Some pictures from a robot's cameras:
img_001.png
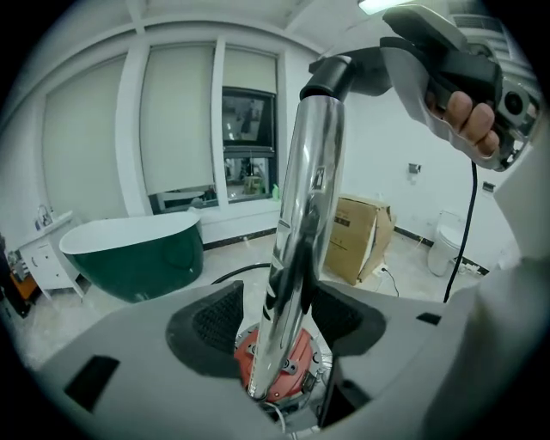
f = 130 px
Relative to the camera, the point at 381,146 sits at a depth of 1.55 meters.
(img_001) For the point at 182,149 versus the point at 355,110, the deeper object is the point at 355,110.
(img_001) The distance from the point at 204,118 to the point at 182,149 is 0.41 meters.
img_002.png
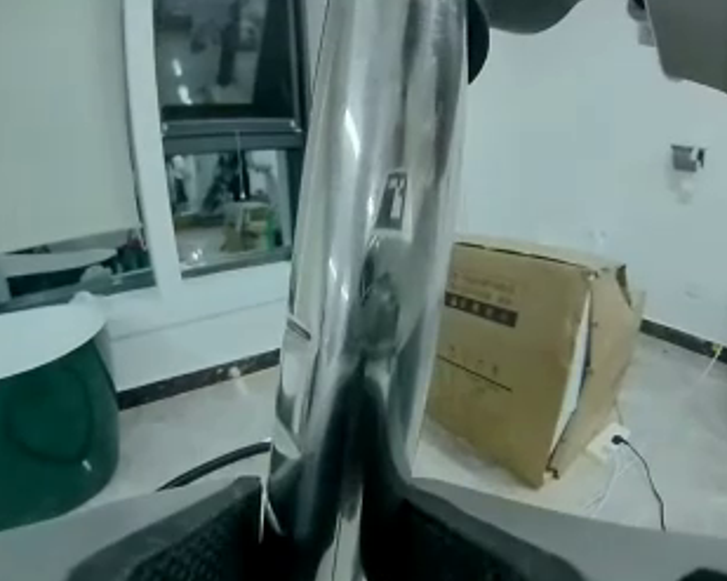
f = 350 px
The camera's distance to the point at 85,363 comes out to 0.78 meters.
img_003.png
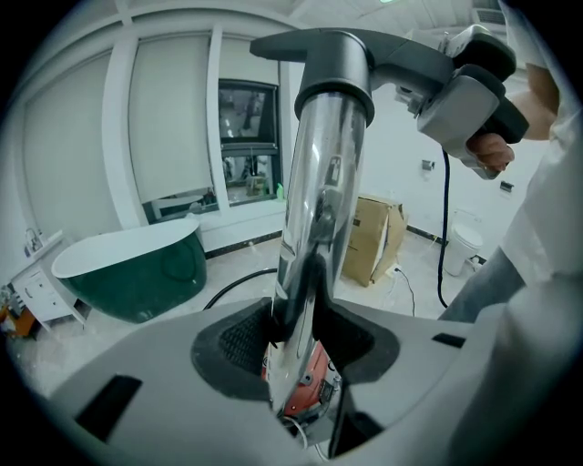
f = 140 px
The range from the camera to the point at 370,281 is 1.03 meters.
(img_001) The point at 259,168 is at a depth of 1.69 meters.
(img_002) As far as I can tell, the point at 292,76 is 1.60 meters from the camera.
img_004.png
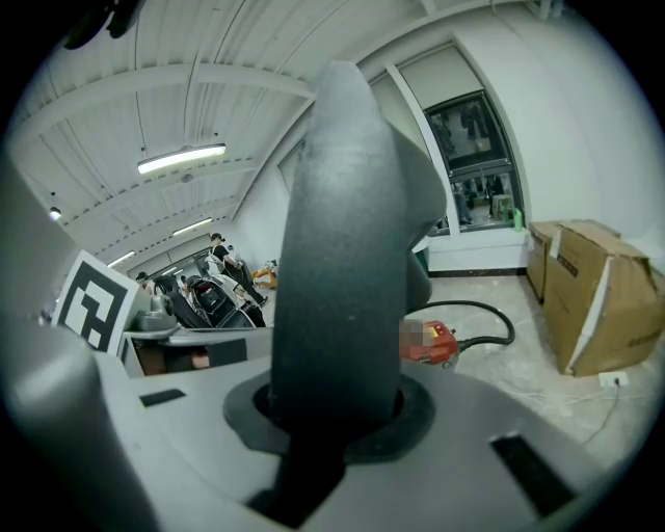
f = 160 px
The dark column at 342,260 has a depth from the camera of 0.06 meters.
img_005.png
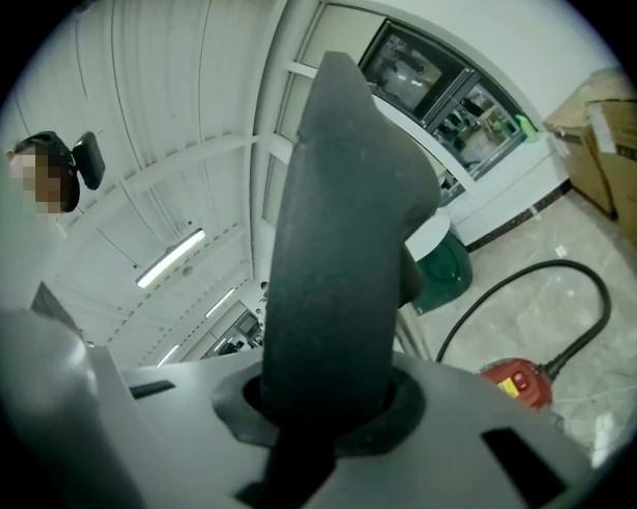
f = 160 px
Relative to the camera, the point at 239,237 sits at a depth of 3.51 meters.
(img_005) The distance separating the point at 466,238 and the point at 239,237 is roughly 4.01 meters.
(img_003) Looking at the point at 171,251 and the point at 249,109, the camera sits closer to the point at 171,251.
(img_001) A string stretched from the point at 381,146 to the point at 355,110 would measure 0.84 meters.
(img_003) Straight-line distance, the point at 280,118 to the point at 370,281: 2.00 meters.
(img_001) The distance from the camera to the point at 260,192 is 1.83 meters.
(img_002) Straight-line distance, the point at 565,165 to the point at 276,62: 1.76 meters.
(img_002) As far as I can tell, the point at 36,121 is 0.93 meters from the camera.
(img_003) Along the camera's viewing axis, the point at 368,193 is 2.14 meters out.
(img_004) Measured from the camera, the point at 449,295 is 1.31 meters away.
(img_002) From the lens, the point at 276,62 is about 1.54 meters away.
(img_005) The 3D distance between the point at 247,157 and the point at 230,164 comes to 0.28 meters.
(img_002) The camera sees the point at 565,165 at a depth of 2.03 meters.
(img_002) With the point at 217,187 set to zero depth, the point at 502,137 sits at 0.68 meters.
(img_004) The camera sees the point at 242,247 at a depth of 5.11 meters.
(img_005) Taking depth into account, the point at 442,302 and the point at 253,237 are 3.80 meters apart.
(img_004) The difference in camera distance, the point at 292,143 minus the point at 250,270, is -3.06 meters.
